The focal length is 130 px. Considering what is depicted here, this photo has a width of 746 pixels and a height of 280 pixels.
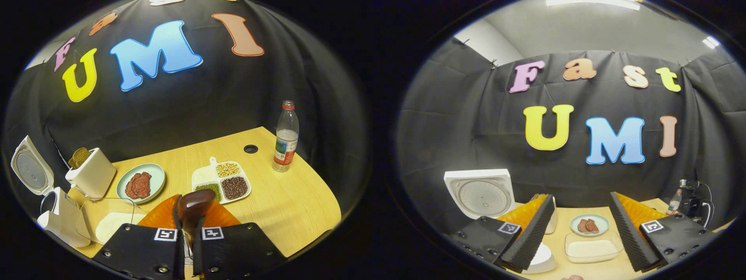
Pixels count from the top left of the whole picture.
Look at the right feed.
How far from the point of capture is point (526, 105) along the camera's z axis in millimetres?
866

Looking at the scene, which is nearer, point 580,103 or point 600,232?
point 600,232

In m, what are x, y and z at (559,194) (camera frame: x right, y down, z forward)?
(-0.011, 0.432, 0.792)

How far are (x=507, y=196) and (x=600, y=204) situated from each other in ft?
2.12

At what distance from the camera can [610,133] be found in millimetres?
692

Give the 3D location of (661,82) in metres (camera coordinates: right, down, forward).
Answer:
(0.755, -0.518, 0.604)

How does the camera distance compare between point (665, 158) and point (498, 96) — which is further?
point (498, 96)

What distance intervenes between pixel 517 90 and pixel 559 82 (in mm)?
352

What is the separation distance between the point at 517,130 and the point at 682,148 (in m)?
1.21

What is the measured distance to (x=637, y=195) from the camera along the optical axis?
0.67 meters

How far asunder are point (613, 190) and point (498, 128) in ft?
3.18

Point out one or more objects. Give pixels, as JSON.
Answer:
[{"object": "open-lidded rice cooker", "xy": [479, 192]}]

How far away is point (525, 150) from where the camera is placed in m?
0.83

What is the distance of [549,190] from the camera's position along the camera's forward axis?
0.80 m

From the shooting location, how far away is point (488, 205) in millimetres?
371

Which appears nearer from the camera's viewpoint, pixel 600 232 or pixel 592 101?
pixel 600 232

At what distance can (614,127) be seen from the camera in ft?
2.33

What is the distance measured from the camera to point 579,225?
525 mm
